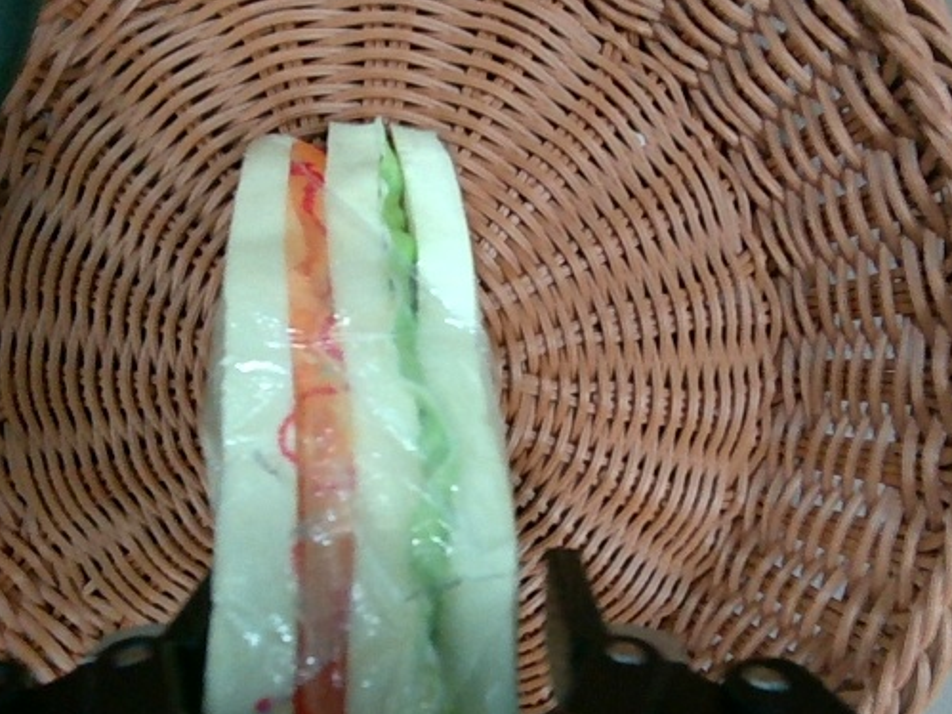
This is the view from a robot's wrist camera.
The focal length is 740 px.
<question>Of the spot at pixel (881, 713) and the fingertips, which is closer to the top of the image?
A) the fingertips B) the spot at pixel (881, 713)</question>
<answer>A</answer>
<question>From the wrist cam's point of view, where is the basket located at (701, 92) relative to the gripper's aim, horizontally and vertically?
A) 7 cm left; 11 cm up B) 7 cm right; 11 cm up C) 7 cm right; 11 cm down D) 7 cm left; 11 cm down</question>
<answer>B</answer>
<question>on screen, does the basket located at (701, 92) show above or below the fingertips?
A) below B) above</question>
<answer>B</answer>
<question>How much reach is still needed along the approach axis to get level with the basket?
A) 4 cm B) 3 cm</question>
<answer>A</answer>
